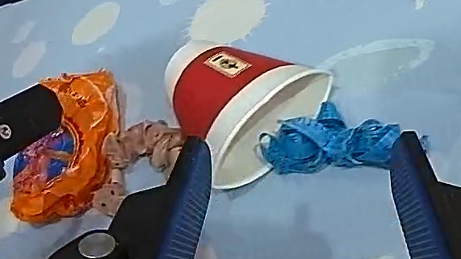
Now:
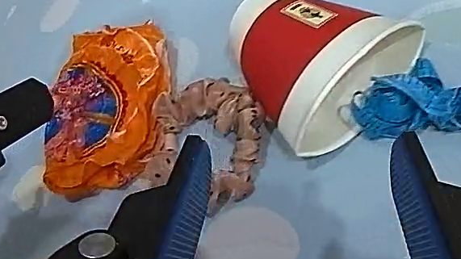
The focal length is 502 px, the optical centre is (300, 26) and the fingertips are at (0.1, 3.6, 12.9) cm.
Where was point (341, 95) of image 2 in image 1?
[255, 136]
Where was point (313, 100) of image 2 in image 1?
[223, 142]
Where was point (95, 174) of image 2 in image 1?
[54, 204]
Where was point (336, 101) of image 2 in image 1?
[251, 141]
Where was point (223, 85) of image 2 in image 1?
[159, 127]
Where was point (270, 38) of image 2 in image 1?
[194, 87]
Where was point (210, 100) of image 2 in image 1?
[148, 140]
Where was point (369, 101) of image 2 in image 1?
[275, 141]
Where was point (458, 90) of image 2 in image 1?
[354, 131]
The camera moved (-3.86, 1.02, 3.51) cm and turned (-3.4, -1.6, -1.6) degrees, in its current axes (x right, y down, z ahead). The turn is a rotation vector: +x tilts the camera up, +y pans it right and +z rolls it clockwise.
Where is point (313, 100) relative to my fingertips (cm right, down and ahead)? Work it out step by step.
In image 1: (223, 142)
Lens distortion: small
Without the rotation = (223, 142) rotated by (3.4, 1.6, 1.6) degrees = (235, 109)
Disparity in x = 235 − 313 = -78 px
Pixels from centre = 235 − 300 = -65 px
Depth = (focal length × move right − pixels from centre × move ahead) / disparity = (502 × (-3.86) − (-65) × 3.51) / (-78) = (-1937.72 − (-228.15)) / (-78) = -1709.57 / (-78) = 21.9 cm
Right of the camera = (x − centre x) × depth / focal length = (313 − 300) × 21.9 / 502 = 0.6 cm
Down from the camera = (y − centre y) × depth / focal length = (100 − 26) × 21.9 / 502 = 3.2 cm
From the fingertips = (right, down, depth) − fingertips = (0.6, 3.2, 21.9) − (0.1, 3.6, 12.9) = (0.5, -0.4, 9.0) cm
Would closing now pinch that exact spot? no
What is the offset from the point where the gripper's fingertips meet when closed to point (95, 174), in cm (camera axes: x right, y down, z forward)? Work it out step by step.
In image 1: (54, 204)
Lens distortion: too large to triangulate
Estimated depth ≈ 25.5 cm
Right of the camera ≈ -11.5 cm
Down from the camera ≈ 8.3 cm
From the fingertips = (right, down, depth) − fingertips = (-11.5, 8.3, 25.5) − (0.1, 3.6, 12.9) = (-11.6, 4.7, 12.6) cm
Would closing now pinch that exact spot? no
